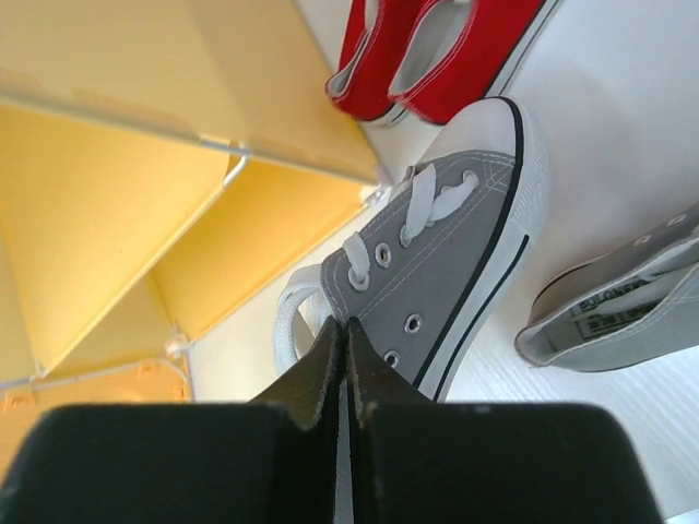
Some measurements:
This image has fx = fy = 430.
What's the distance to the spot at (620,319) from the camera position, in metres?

Looks like 0.232 m.

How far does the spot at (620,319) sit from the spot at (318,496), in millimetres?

They're about 229 mm apart.

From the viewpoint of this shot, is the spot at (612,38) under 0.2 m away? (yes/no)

no

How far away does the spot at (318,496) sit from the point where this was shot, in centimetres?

Roughly 6.3 cm.

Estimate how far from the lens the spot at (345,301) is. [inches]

5.7 in, roughly.

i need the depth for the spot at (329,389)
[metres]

The camera is 0.085 m from the spot at (329,389).

